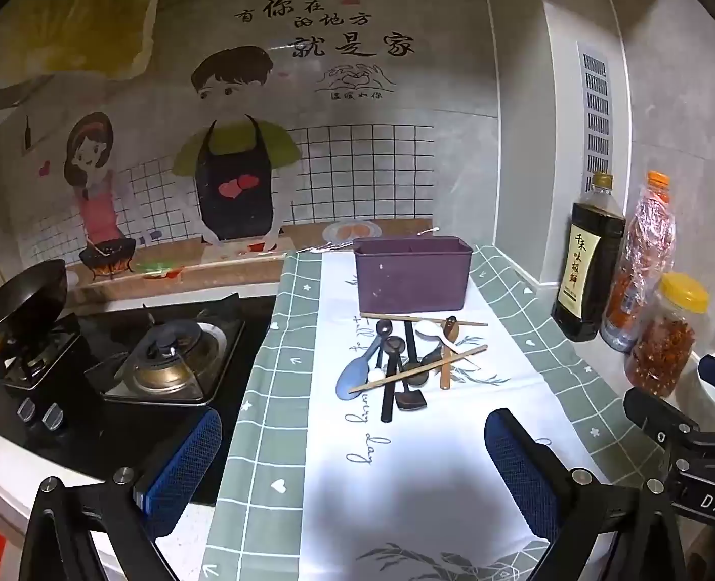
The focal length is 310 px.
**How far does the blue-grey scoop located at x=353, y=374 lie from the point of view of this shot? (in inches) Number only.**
14.1

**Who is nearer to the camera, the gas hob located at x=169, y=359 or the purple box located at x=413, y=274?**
gas hob

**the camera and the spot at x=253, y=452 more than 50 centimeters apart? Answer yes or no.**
No

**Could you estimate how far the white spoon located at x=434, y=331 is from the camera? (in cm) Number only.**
45.6

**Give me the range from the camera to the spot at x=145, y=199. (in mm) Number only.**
551

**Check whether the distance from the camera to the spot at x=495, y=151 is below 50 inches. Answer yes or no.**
Yes

